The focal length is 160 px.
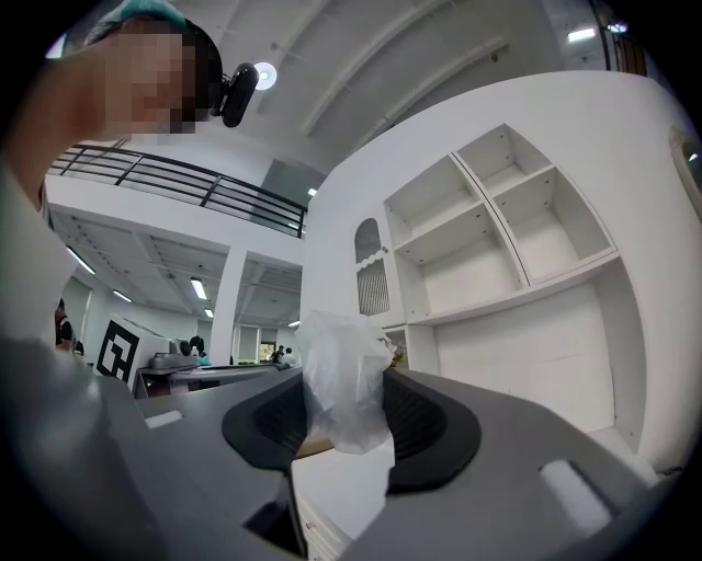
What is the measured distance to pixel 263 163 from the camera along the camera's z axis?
104.88 inches

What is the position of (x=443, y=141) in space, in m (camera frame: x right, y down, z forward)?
(0.618, -0.952, 0.836)

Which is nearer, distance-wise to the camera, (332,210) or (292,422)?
(292,422)

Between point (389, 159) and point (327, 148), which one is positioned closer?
point (389, 159)

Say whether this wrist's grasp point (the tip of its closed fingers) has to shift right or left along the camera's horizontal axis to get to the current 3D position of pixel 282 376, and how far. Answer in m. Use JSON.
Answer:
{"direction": "left", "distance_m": 0.031}

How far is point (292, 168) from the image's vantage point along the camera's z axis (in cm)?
295.5

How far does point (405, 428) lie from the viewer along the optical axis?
0.07m

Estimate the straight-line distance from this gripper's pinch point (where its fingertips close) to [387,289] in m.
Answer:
0.58

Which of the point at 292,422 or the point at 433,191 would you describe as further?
the point at 433,191

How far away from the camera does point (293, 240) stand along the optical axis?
89.26 inches

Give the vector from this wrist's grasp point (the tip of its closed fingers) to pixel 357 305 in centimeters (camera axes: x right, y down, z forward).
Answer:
(3.0, 6.0, 70.1)

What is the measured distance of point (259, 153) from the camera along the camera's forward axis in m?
2.60

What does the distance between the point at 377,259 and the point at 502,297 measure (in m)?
0.51

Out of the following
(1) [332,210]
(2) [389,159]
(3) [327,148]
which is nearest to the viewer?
(2) [389,159]

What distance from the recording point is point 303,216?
9.011 ft

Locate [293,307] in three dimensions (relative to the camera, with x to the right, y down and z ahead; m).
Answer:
(-1.584, 0.676, 4.292)

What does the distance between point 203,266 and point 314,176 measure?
2825 mm

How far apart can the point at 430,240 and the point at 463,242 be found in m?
0.17

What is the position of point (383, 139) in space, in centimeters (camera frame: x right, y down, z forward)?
(32.8, -151.0, 141.8)

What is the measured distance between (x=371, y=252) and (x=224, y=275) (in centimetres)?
169.0

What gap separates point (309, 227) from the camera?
241.2cm

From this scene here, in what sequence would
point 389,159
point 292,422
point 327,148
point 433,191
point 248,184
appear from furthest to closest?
point 327,148 → point 248,184 → point 389,159 → point 433,191 → point 292,422

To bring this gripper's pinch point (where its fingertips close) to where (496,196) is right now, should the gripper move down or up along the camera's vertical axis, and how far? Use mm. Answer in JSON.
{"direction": "up", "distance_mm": 333}

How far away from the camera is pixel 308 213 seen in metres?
2.67

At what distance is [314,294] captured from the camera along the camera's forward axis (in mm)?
1794

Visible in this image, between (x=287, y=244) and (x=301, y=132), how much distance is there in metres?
3.14

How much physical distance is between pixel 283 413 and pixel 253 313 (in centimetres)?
570.1
